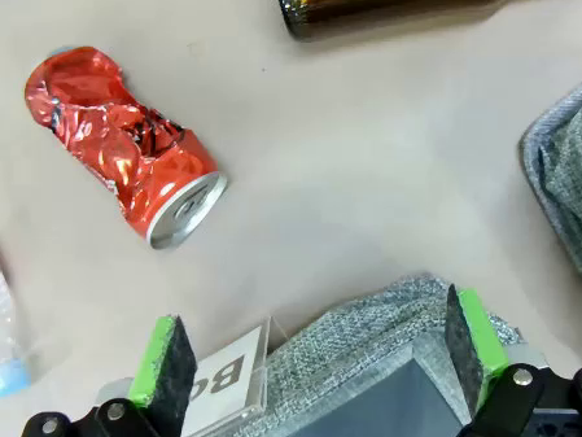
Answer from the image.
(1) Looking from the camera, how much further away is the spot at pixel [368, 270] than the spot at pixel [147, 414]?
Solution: It's 14 centimeters deeper.
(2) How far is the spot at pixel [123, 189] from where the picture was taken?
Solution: 22 centimeters.
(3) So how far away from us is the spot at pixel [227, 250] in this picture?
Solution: That's 25 centimeters.
